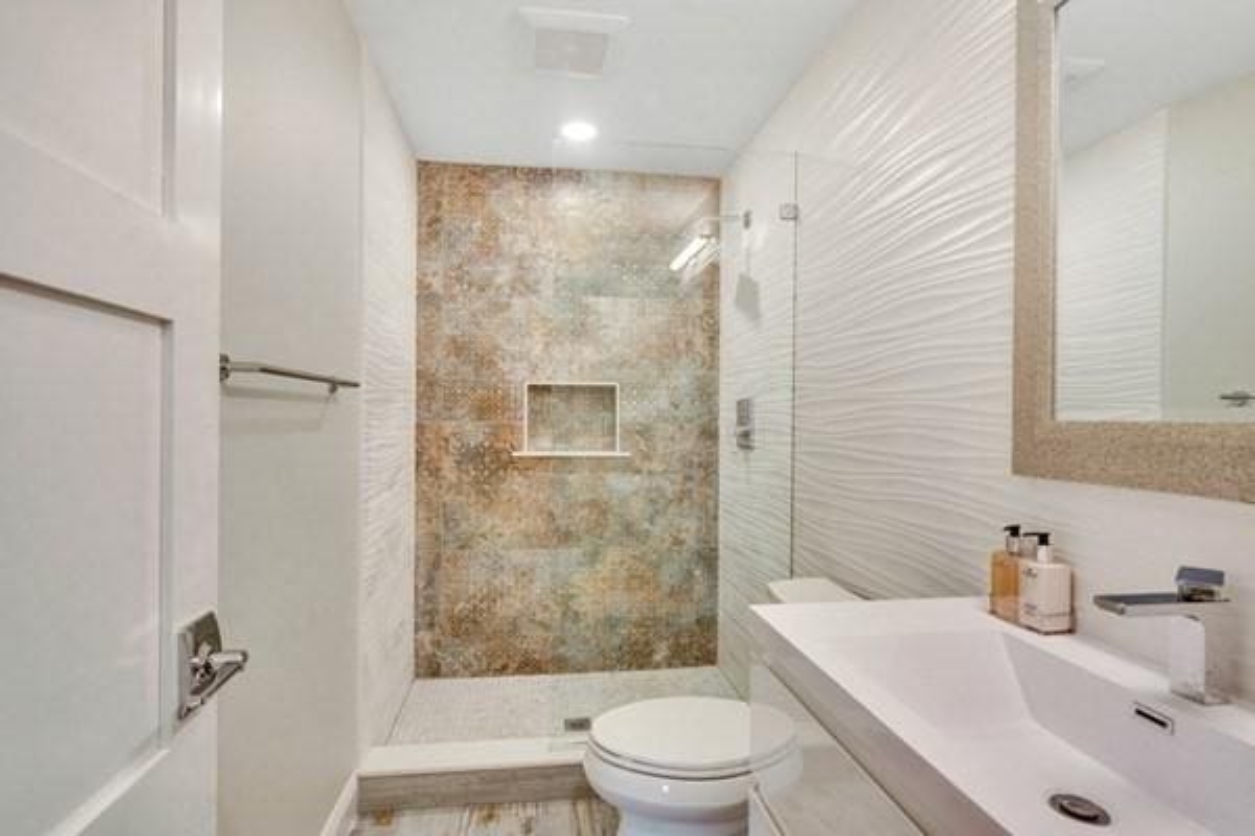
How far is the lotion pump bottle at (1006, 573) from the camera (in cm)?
107.8
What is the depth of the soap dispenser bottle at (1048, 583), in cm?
101.0
